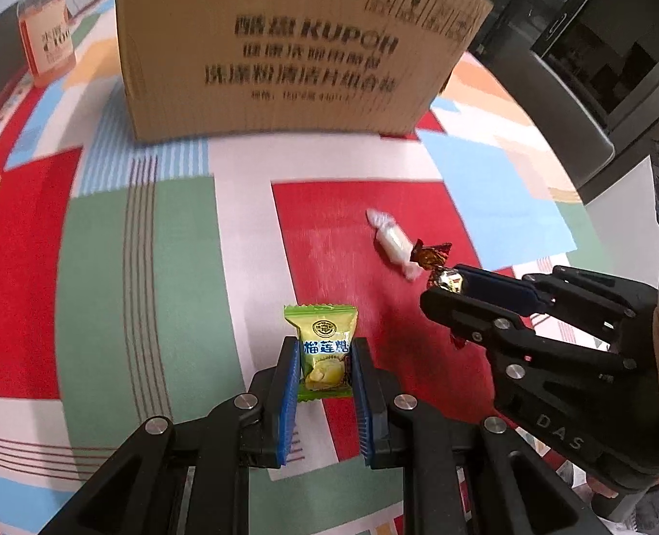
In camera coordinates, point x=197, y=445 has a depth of 65mm.
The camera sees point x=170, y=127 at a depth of 164mm.
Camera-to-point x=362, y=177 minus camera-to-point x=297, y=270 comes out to 44mm.
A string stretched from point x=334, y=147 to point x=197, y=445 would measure 214mm.
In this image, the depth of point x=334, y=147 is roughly 219mm.
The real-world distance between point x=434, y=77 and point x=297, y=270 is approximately 177mm.
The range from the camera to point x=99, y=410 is 106mm.
